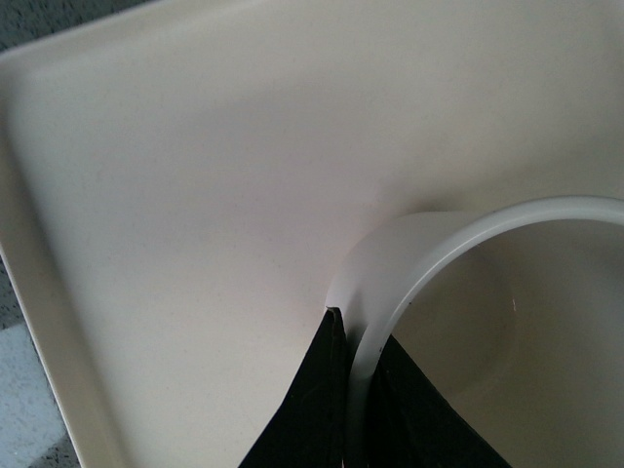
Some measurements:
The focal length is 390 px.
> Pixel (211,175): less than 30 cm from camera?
yes
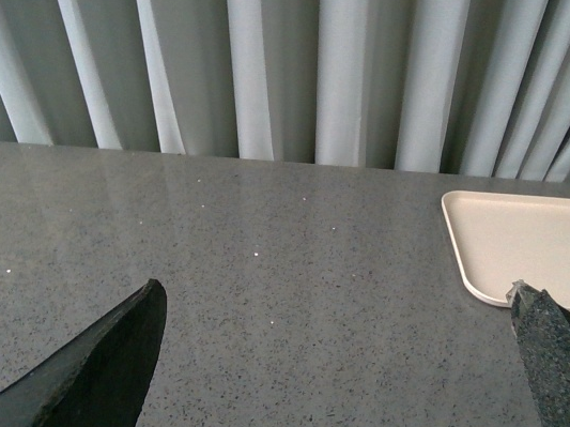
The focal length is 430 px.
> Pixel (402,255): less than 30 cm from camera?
no
